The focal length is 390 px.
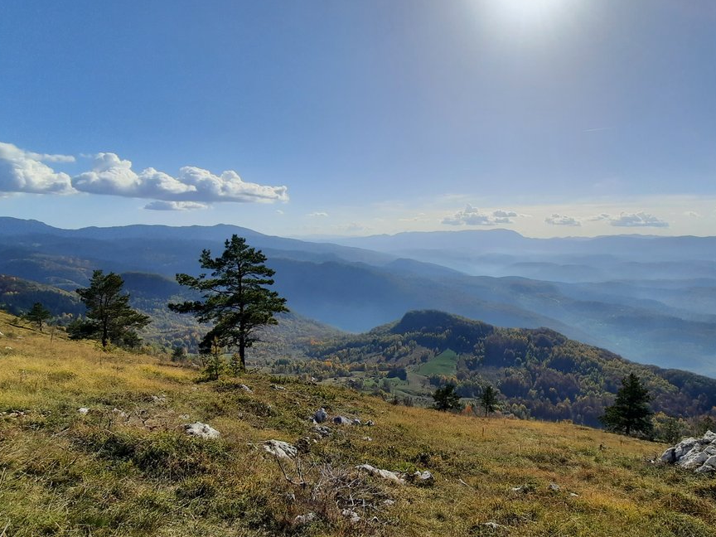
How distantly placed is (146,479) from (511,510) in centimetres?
831

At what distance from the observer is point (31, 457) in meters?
7.92

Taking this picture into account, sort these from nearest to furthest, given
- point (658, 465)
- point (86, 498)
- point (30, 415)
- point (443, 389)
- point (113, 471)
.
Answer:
point (86, 498)
point (113, 471)
point (30, 415)
point (658, 465)
point (443, 389)

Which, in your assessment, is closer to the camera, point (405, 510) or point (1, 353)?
point (405, 510)

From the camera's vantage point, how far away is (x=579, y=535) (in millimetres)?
7847

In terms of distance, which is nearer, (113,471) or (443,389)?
(113,471)

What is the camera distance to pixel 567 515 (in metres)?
8.98

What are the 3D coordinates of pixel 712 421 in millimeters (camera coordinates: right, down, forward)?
(44786, 19459, 43073)

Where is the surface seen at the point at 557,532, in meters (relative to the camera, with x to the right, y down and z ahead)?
(4.50, 5.94, 7.99)

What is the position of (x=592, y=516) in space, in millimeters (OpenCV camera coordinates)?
(6000, 6336, 8960)

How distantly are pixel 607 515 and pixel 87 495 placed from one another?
37.5ft

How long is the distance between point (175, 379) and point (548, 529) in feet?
62.3

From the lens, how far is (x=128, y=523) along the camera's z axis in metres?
6.35

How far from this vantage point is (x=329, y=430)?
1651cm

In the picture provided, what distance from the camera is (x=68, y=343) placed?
3205 centimetres

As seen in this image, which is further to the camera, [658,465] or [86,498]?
[658,465]

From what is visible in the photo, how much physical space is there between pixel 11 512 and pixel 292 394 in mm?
17279

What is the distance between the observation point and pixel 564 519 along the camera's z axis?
344 inches

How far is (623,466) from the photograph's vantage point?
1501cm

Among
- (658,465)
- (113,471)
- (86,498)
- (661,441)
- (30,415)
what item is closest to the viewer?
(86,498)

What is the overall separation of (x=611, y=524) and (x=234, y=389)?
1695cm

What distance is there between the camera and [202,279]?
29903 mm

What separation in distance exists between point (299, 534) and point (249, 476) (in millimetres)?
2292
